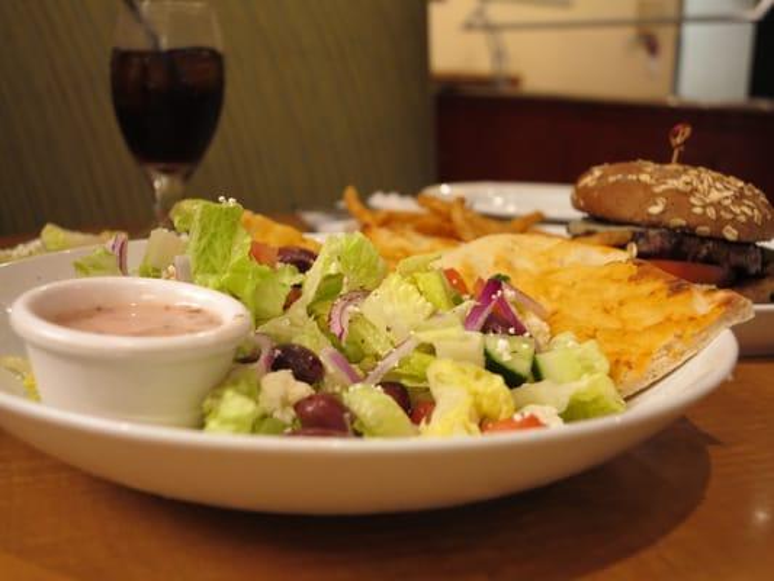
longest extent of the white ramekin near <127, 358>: 81 mm
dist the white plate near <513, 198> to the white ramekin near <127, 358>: 546 mm
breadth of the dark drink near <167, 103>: 72 mm
